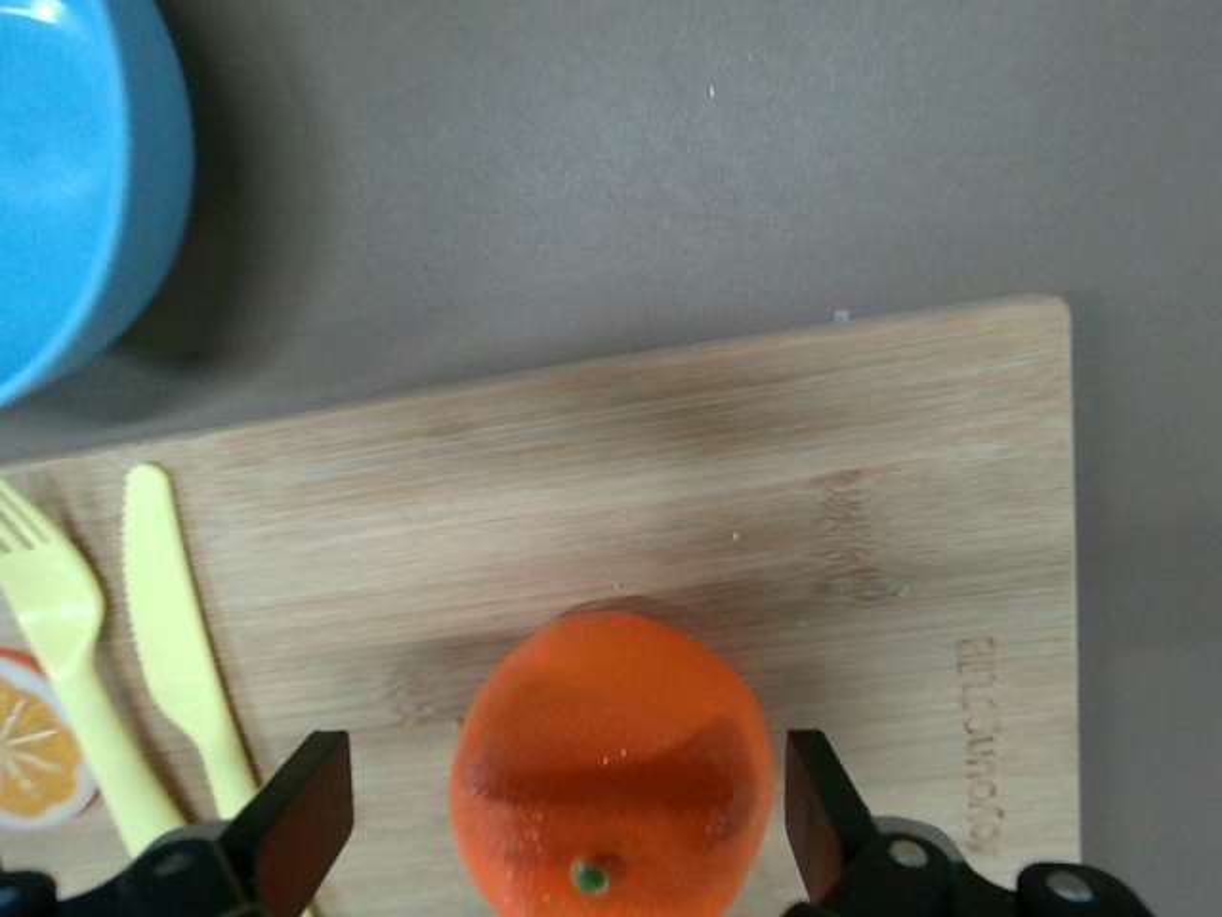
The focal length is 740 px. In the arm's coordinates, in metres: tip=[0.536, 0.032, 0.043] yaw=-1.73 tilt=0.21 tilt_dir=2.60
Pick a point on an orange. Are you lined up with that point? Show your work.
Orange: at (48, 784)
Going straight down, the gripper lands at: (570, 746)
Offset right in the picture ~ -0.161 m
Offset up in the picture ~ -0.041 m
Picture right, in the arm's axes = (cos(yaw), sin(yaw)) = (cos(-1.73), sin(-1.73)) = (-0.159, -0.987)
Picture up, in the arm's axes = (-sin(yaw), cos(yaw)) = (0.987, -0.159)
Move = offset right * picture right + offset up * picture up = -0.161 * (-0.159, -0.987) + (-0.041) * (0.987, -0.159) = (-0.015, 0.165) m
Target = tip + move = (0.536, 0.032) + (-0.015, 0.165) = (0.521, 0.197) m
Length of the move = sqrt((-0.015)**2 + 0.165**2) = 0.166 m
Lined up (within 0.02 m)? 0.166 >= 0.02, so no
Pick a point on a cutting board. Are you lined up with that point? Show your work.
Cutting board: at (837, 501)
Going straight down, the gripper lands at: (570, 746)
Offset right in the picture ~ 0.063 m
Offset up in the picture ~ 0.045 m
Picture right, in the arm's axes = (cos(yaw), sin(yaw)) = (cos(-1.73), sin(-1.73)) = (-0.159, -0.987)
Picture up, in the arm's axes = (-sin(yaw), cos(yaw)) = (0.987, -0.159)
Move = offset right * picture right + offset up * picture up = 0.063 * (-0.159, -0.987) + 0.045 * (0.987, -0.159) = (0.034, -0.069) m
Target = tip + move = (0.536, 0.032) + (0.034, -0.069) = (0.570, -0.037) m
Length of the move = sqrt(0.034**2 + (-0.069)**2) = 0.077 m
Lined up (within 0.02 m)? 0.077 >= 0.02, so no
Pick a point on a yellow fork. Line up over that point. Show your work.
Yellow fork: at (48, 583)
Going straight down, the gripper lands at: (570, 746)
Offset right in the picture ~ -0.145 m
Offset up in the picture ~ 0.023 m
Picture right, in the arm's axes = (cos(yaw), sin(yaw)) = (cos(-1.73), sin(-1.73)) = (-0.159, -0.987)
Picture up, in the arm's axes = (-sin(yaw), cos(yaw)) = (0.987, -0.159)
Move = offset right * picture right + offset up * picture up = -0.145 * (-0.159, -0.987) + 0.023 * (0.987, -0.159) = (0.046, 0.139) m
Target = tip + move = (0.536, 0.032) + (0.046, 0.139) = (0.582, 0.171) m
Length of the move = sqrt(0.046**2 + 0.139**2) = 0.146 m
Already lined up (within 0.02 m)? 0.146 >= 0.02, so no
